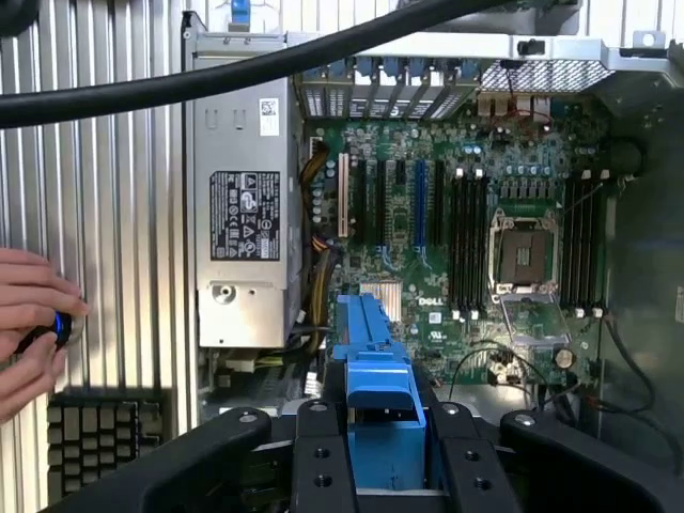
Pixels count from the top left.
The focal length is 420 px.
- Is point (274, 48) more remote from the camera than point (585, 271)? Return a boolean.
- False
- Of point (456, 420) and point (91, 198), which is a longer way from the camera?
- Point (91, 198), it's more distant.
- From where the camera is, is point (161, 412) the more distant one compared to point (543, 86)? Return a boolean.
- True
- Would you say point (468, 424) lies more than 2 inches from where the camera is? Return a boolean.
- True
